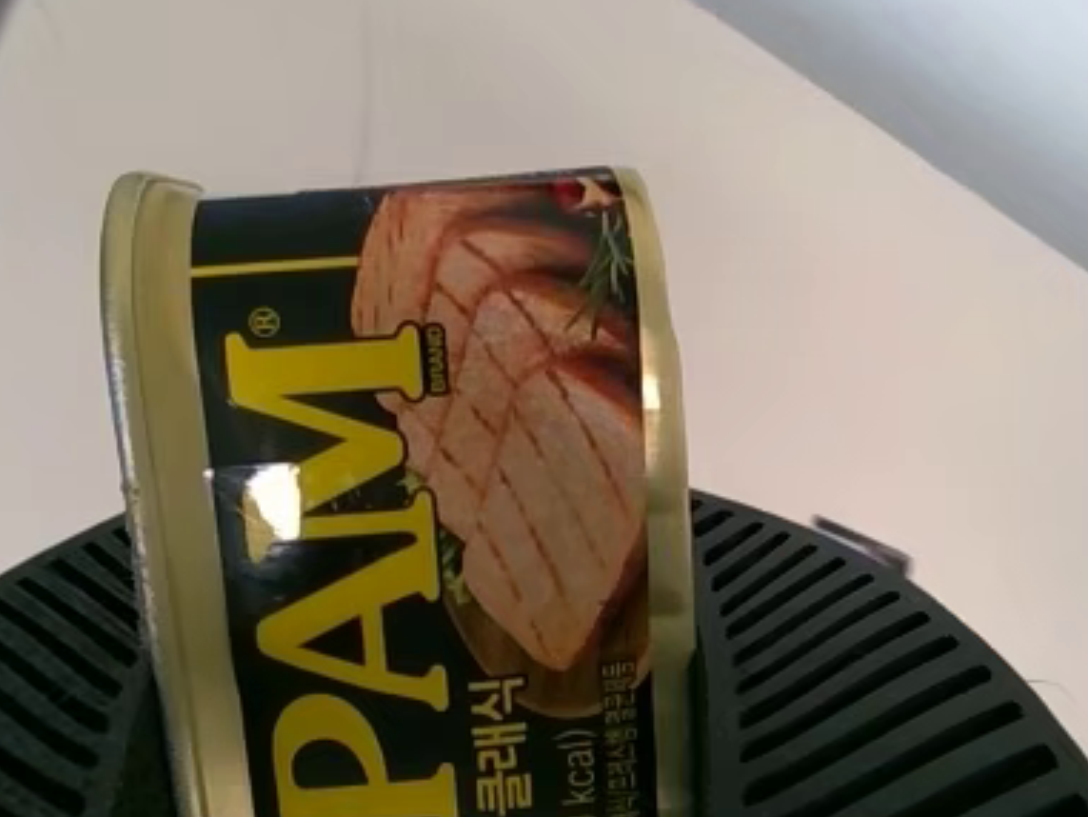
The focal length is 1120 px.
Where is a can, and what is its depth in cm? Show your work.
Location: (446, 624)
Edge pixels: (151, 648), (691, 575)
Size in pixels = √((691 - 151)² + (648 - 575)²) = 545 px
Physical size ≈ 4.7 cm
Depth = focal length · physical size / size in pixels = 1120 · 4.7 / 545 = 9.7 cm
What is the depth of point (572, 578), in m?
0.10
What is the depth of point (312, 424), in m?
0.09
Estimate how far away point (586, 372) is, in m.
0.10
